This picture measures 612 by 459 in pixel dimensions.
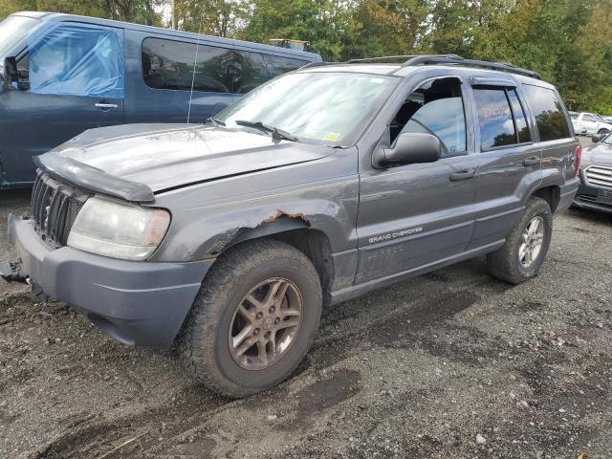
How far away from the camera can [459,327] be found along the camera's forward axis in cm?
378

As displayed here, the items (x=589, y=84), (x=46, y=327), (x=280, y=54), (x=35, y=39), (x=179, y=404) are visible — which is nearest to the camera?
(x=179, y=404)

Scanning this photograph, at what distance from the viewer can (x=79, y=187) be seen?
2.48 meters

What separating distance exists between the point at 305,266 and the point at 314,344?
2.63 ft

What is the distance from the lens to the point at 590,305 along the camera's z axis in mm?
4410

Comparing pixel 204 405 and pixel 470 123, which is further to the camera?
pixel 470 123

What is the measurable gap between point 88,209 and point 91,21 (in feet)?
14.3

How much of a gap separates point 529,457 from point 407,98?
7.26ft

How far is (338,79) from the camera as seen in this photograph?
11.9 ft

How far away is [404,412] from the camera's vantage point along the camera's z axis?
8.90ft

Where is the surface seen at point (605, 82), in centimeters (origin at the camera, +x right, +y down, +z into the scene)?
(2503, -1226, 4209)

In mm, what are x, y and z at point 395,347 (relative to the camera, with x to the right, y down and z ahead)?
(603, 797, 3402)

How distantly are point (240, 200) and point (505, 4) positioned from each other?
1213 inches

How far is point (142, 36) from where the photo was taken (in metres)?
6.14

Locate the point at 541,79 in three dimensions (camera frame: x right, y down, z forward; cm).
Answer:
(230, -146, 493)

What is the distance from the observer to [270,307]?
272cm

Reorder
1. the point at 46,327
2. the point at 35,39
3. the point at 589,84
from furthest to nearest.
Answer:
the point at 589,84, the point at 35,39, the point at 46,327

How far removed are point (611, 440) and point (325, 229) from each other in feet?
6.11

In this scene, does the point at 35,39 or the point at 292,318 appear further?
the point at 35,39

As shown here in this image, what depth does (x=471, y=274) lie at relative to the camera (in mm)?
4934

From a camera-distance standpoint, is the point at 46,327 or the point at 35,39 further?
the point at 35,39

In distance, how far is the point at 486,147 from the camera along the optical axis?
3930mm

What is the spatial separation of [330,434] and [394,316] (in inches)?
60.7
